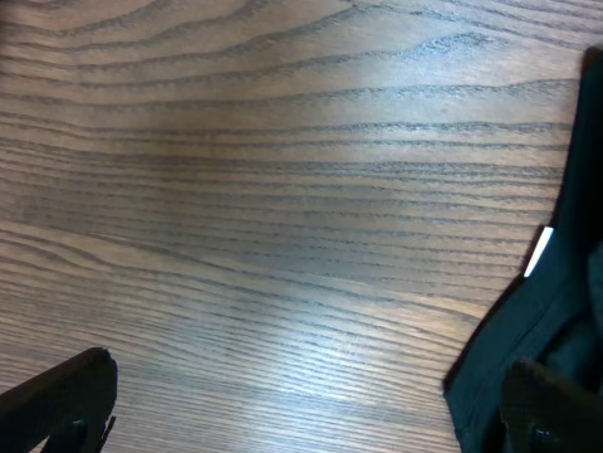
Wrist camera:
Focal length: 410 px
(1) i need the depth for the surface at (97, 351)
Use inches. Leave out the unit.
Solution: 3.6
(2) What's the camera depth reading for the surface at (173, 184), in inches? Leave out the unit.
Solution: 7.4
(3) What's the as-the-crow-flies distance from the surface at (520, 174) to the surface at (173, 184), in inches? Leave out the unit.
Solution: 6.2
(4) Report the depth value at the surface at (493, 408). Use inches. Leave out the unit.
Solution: 8.7
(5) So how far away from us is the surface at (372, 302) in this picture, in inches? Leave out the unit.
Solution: 8.1
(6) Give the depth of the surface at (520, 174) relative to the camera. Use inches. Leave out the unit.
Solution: 7.1
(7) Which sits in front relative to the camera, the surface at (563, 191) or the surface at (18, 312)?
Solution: surface at (563, 191)
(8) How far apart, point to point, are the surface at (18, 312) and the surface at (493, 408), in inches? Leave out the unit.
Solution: 10.2
